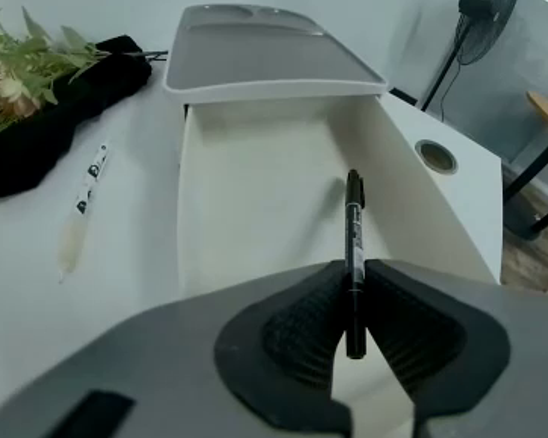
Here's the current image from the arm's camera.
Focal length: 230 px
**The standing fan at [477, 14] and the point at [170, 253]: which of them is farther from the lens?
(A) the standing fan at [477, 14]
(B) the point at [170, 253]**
A

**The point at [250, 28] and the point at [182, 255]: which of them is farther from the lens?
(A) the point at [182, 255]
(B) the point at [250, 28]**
B

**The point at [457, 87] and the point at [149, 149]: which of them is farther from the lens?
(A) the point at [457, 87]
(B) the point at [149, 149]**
A

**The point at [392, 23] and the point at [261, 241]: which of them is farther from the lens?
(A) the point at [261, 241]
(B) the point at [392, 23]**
B

